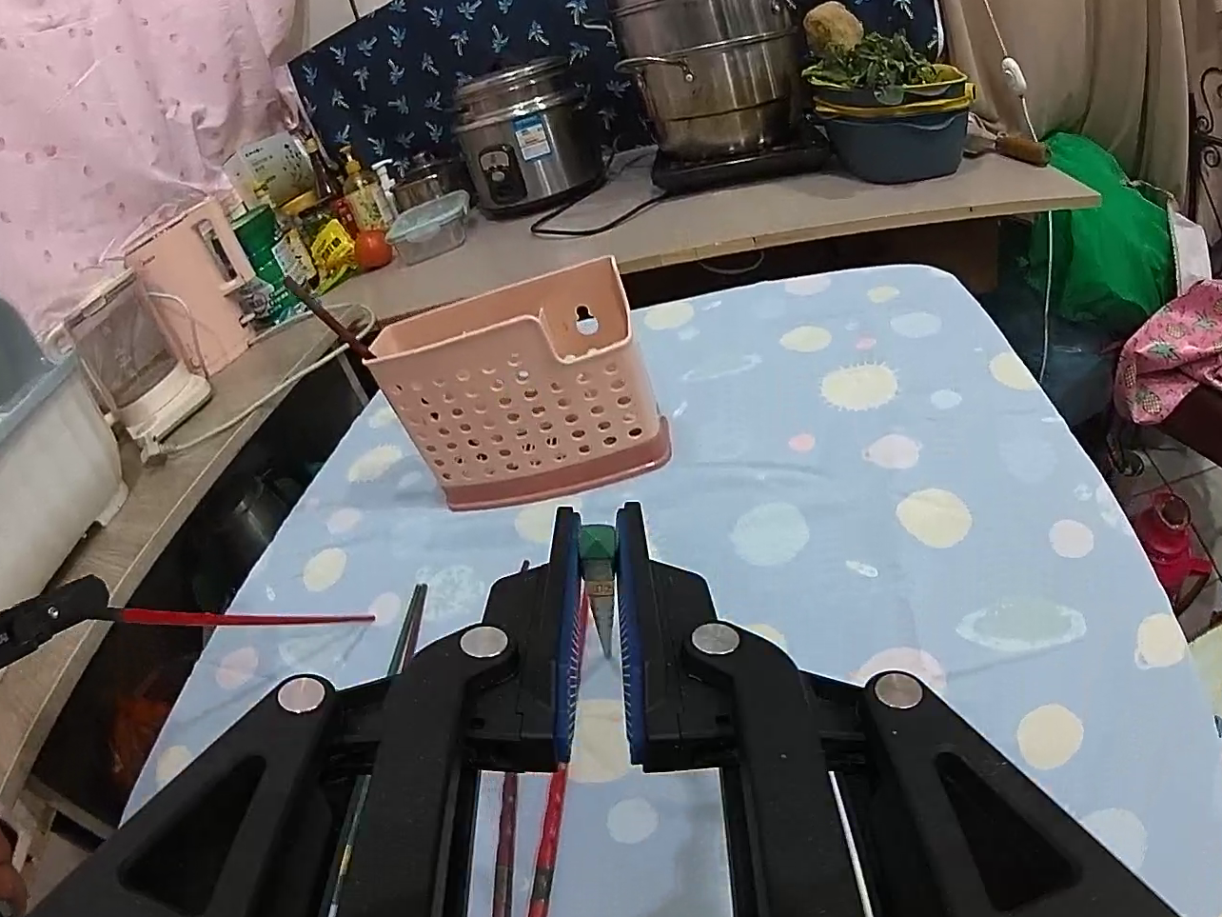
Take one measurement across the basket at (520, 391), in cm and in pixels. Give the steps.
Real size ≈ 15.8 cm
Edges: (485, 294), (550, 496)
Size in the image = √((550 - 485)² + (496 - 294)²) = 212 px
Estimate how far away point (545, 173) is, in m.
0.962
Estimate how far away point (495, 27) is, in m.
1.064
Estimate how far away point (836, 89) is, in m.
0.658
